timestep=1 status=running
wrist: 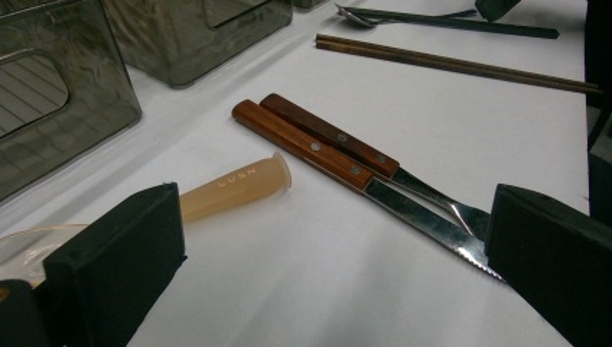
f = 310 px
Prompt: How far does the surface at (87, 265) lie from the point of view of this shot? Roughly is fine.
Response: 5 cm from the camera.

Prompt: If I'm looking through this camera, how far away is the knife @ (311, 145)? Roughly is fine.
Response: Looks like 19 cm.

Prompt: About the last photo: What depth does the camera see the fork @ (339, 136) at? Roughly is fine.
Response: I'd estimate 19 cm.

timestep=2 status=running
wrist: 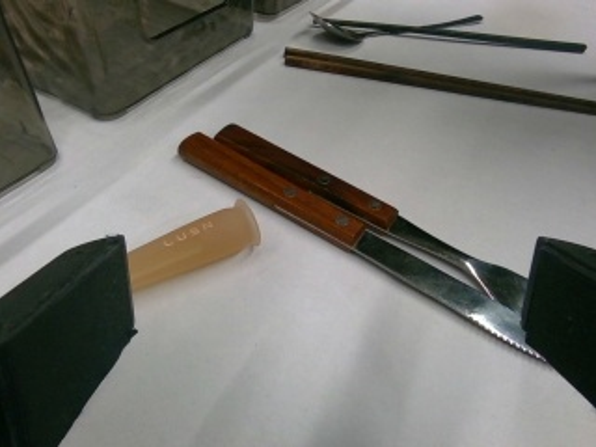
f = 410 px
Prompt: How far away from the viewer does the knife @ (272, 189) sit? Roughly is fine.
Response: 18 cm or so.

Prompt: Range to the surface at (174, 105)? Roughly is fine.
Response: 23 cm, roughly.

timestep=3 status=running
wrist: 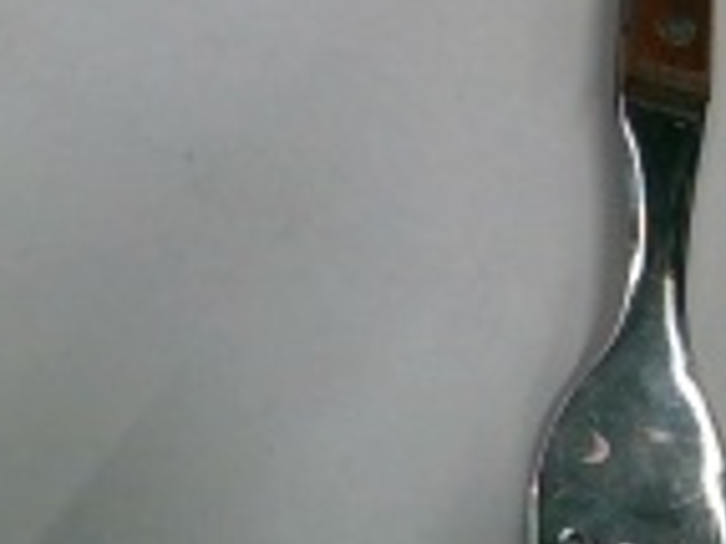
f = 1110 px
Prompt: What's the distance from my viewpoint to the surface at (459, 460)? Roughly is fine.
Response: Estimated at 14 cm.

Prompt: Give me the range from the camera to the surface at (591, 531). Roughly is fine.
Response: 14 cm from the camera.

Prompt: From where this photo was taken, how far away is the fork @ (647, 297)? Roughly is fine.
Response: Close to 15 cm.

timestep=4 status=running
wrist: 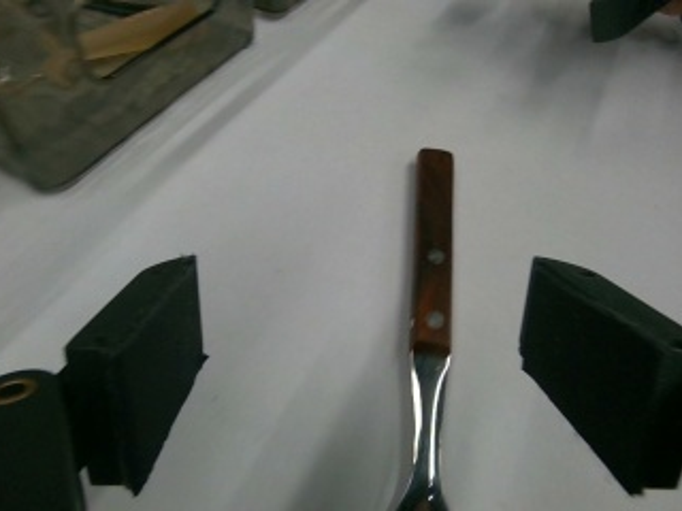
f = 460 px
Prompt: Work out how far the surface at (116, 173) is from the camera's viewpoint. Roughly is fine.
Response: Somewhere near 19 cm.

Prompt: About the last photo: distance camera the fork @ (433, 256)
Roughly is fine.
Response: Maybe 17 cm.

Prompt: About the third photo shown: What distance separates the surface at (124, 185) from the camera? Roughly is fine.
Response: It's 15 cm away.

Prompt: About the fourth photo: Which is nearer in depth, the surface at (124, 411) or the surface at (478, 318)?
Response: The surface at (124, 411), I think.

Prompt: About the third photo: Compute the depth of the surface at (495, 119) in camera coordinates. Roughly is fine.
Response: Maybe 17 cm.

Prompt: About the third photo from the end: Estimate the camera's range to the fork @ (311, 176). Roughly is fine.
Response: 19 cm, roughly.

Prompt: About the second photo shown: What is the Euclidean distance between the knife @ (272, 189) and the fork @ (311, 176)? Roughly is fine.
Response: roughly 2 cm

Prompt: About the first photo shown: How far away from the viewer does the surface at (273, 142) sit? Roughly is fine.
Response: Looks like 20 cm.

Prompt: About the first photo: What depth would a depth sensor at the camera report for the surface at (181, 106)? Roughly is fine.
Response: It's roughly 21 cm from the lens.

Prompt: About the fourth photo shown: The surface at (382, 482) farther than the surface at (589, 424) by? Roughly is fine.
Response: Approximately 5 cm.

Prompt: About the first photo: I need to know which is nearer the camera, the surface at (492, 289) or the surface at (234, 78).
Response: The surface at (492, 289) is in front.

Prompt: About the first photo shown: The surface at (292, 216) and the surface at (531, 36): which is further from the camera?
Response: The surface at (531, 36) is the more distant one.

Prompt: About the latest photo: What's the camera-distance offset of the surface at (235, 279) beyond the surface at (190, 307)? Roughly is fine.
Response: The surface at (235, 279) sits 8 cm further back.

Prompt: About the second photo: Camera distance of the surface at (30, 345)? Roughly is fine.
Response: It's about 6 cm away.

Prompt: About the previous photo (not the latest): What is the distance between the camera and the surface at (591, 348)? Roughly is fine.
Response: 15 cm or so.

